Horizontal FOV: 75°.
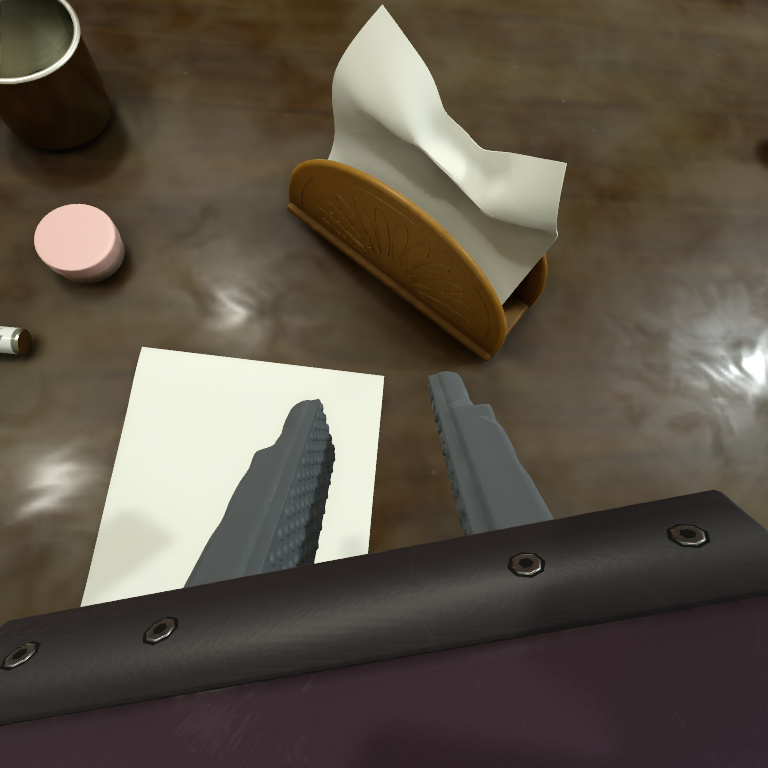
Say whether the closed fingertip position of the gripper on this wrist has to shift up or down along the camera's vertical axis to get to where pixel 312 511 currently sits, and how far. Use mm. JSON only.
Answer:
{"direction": "down", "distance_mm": 23}

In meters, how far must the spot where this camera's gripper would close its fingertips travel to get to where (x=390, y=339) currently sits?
0.125

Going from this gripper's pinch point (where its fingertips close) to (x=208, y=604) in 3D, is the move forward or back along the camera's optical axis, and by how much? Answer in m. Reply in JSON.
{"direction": "back", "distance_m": 0.114}

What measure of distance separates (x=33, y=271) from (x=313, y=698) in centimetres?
32.1

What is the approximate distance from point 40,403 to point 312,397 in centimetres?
14.5

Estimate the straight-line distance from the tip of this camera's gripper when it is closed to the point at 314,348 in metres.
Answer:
0.123

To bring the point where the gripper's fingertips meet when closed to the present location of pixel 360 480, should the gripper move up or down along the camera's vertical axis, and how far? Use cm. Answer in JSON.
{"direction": "down", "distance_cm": 4.2}

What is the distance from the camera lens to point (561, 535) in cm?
6.9

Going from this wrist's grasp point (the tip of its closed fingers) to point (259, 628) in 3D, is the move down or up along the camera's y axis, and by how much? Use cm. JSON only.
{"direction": "down", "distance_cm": 2.0}

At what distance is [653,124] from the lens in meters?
0.376

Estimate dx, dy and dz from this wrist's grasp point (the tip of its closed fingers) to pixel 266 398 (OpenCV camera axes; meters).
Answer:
(-0.065, -0.004, 0.098)

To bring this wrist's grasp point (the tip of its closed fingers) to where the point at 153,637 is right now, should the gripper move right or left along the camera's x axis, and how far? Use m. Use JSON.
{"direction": "left", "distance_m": 0.030}

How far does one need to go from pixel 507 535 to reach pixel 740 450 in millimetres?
319

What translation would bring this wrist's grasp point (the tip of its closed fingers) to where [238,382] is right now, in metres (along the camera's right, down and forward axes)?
(-0.081, -0.013, 0.099)

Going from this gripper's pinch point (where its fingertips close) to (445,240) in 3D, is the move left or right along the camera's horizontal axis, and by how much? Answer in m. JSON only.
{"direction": "right", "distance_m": 0.031}

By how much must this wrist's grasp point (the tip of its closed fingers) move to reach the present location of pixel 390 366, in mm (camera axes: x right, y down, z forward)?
(5, -22, 114)

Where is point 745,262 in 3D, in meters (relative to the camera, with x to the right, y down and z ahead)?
(0.255, -0.086, 0.353)

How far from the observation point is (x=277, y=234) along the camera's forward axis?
0.313 m

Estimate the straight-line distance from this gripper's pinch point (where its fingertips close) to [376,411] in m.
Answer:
0.104

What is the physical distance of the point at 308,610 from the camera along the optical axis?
0.066 meters
